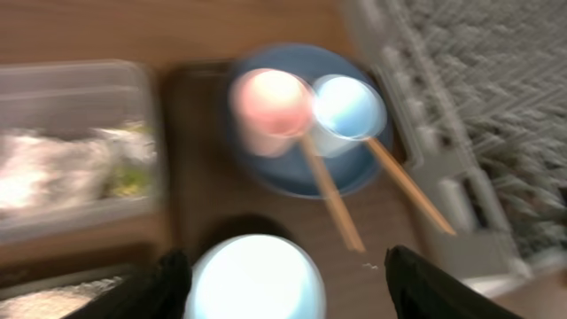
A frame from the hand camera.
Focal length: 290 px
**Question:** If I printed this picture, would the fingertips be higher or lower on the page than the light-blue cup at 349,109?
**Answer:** Lower

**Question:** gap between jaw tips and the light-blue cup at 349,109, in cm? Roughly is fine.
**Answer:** 27 cm

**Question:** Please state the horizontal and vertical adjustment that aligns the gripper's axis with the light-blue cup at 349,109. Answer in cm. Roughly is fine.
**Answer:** 7 cm to the right; 2 cm down

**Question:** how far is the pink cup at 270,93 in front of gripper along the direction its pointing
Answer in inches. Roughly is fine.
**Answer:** 9 in

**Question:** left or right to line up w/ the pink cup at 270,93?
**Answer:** Left

